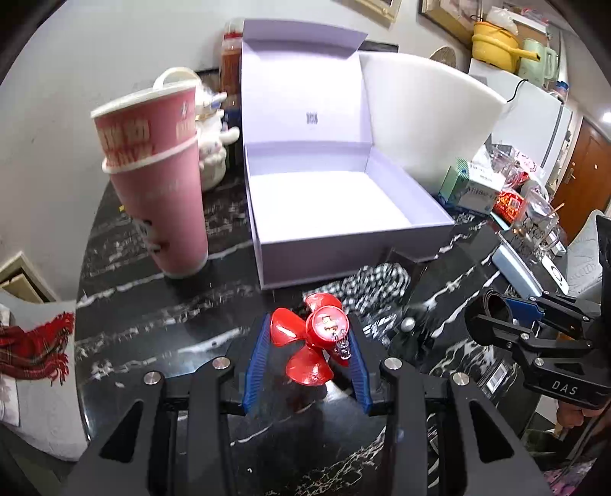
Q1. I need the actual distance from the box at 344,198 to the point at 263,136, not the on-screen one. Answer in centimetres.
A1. ~15.8 cm

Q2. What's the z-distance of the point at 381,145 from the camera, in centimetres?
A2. ~36.5 cm

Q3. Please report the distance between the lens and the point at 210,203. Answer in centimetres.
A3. ~31.1 cm

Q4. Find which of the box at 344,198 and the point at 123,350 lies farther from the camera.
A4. The box at 344,198

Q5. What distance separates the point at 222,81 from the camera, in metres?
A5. ~0.331 m

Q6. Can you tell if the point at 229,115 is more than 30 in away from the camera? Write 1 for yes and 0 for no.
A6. 0

